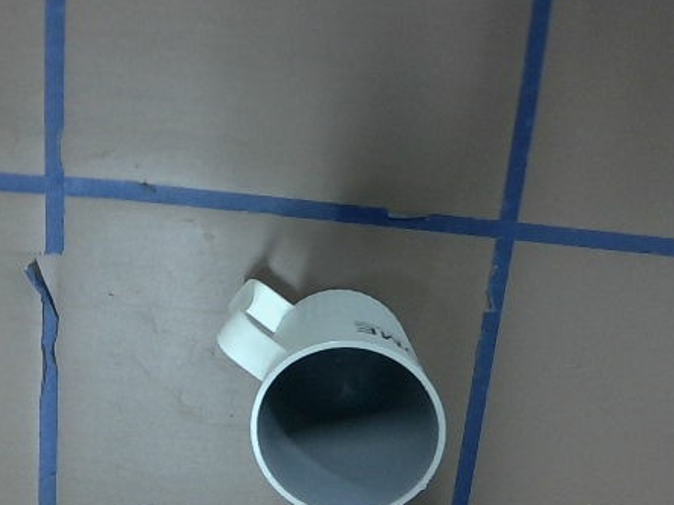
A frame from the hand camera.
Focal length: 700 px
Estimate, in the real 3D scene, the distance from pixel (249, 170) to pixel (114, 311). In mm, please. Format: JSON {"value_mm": 108}
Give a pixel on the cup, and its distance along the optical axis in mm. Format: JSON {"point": [346, 416], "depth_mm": 389}
